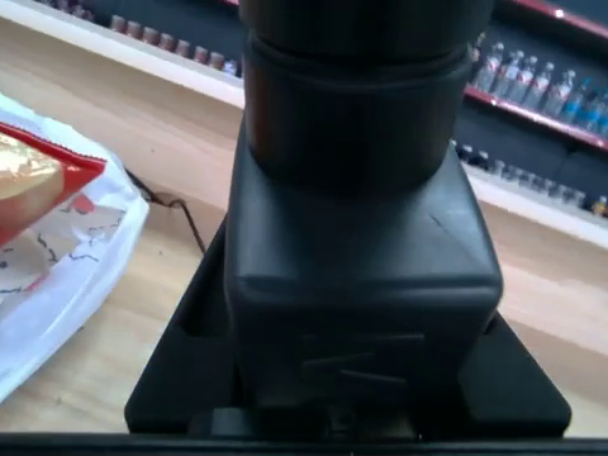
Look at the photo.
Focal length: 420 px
(1) Which sits in front relative to the camera, pixel x=321, y=194 or pixel x=109, y=47?
Solution: Pixel x=321, y=194.
(2) How far is pixel x=172, y=205 from where the picture was taken?
Solution: 516 millimetres.
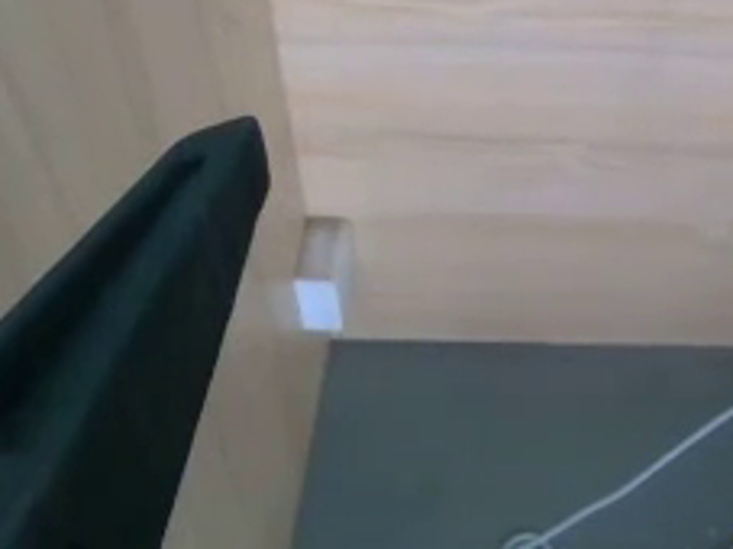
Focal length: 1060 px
(3) How far is pixel x=308, y=263 from where the picture was taken?
Solution: 1049 millimetres.
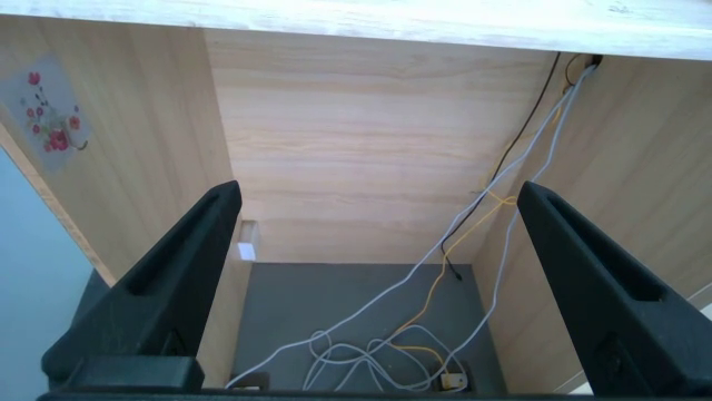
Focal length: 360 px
(4) How far is pixel x=581, y=261 from where the picture was taken?
Solution: 100 millimetres.
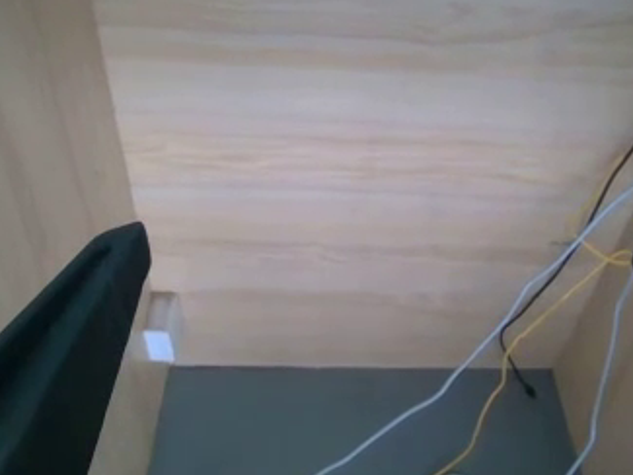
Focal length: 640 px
(5) How far is pixel x=419, y=394 from where the picture was taken?
Solution: 1147 millimetres.
